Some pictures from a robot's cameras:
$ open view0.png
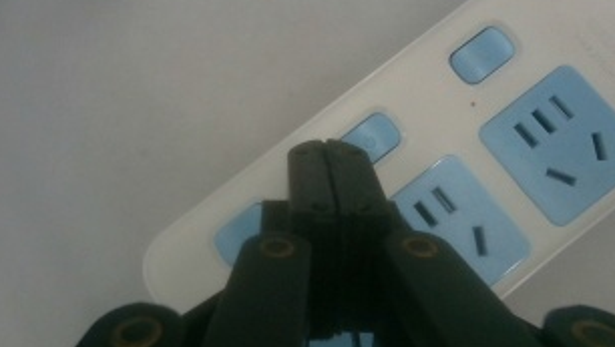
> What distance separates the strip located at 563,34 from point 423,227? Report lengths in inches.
2.7 in
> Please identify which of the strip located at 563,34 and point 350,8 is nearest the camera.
The strip located at 563,34 is in front.
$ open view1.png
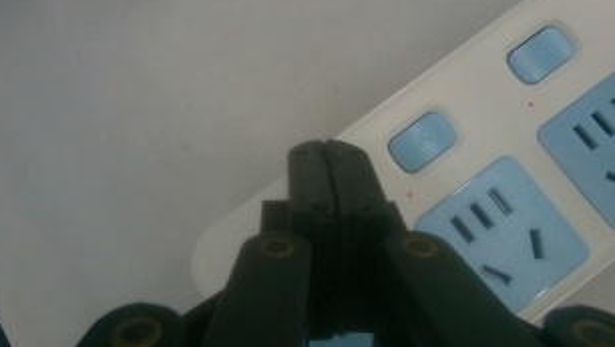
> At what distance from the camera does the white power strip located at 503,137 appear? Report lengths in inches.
Maybe 4.8 in.
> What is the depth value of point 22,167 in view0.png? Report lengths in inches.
The camera is 6.2 in from point 22,167 in view0.png.
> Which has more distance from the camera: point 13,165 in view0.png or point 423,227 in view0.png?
point 13,165 in view0.png
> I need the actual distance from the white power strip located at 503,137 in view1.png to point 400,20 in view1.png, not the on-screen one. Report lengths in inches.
Best guess: 2.4 in.
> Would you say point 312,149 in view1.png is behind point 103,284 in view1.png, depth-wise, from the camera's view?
no
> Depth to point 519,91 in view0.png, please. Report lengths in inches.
Maybe 4.9 in.
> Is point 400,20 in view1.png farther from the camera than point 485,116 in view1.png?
yes
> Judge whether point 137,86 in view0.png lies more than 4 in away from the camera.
yes
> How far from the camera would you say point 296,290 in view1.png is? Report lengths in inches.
Somewhere near 2.5 in.
